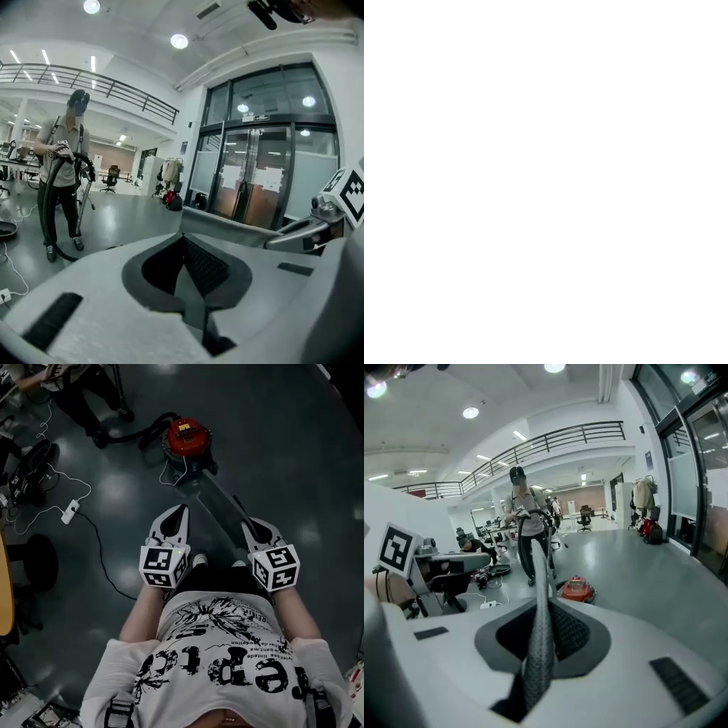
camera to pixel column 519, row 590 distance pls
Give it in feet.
4.9 ft
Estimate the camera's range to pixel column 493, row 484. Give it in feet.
13.5 ft
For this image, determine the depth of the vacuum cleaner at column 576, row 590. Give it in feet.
2.5 ft
